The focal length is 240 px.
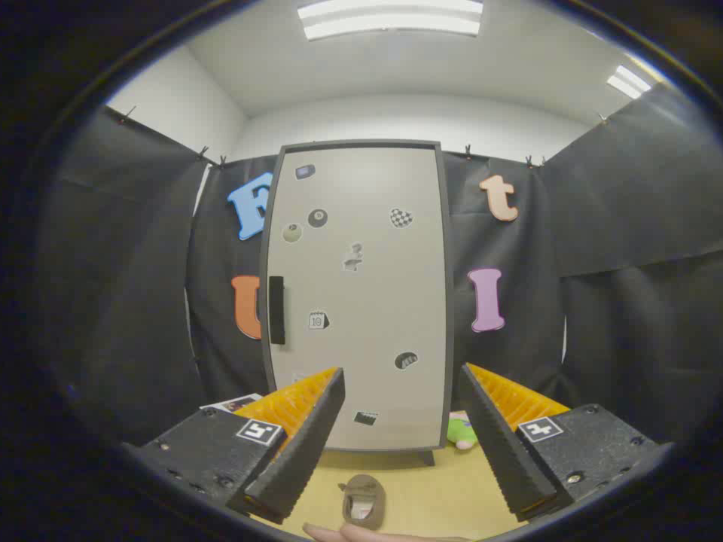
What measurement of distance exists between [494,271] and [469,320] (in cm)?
29.3

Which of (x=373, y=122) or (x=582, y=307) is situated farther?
(x=373, y=122)

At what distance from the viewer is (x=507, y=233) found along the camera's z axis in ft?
3.385

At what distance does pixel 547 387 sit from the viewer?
73.7 centimetres

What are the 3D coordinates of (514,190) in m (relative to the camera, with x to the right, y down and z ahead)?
(0.798, -0.508, 1.035)

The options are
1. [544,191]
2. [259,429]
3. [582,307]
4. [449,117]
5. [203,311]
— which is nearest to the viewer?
[259,429]

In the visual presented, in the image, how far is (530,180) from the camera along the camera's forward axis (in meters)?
0.928

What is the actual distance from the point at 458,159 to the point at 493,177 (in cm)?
22.5

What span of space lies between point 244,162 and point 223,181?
0.182 m

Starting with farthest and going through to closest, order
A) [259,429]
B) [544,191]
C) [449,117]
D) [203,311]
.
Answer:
[449,117], [203,311], [544,191], [259,429]

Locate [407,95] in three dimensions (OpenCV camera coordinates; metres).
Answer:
(0.308, -1.717, 1.499)

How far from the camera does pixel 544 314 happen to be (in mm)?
867

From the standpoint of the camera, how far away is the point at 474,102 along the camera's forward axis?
1363 millimetres

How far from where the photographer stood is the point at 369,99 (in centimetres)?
155.8

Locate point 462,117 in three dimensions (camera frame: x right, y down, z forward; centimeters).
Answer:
(72.0, -138.1, 137.5)

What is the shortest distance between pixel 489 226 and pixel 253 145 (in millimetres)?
1952

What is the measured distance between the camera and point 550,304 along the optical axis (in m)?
0.851

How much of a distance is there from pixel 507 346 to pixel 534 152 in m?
1.560

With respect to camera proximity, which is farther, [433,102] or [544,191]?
[433,102]

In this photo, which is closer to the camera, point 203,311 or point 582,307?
point 582,307

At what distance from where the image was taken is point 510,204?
1039 mm

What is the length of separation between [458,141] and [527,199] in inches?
29.15

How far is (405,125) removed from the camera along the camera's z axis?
56.89 inches
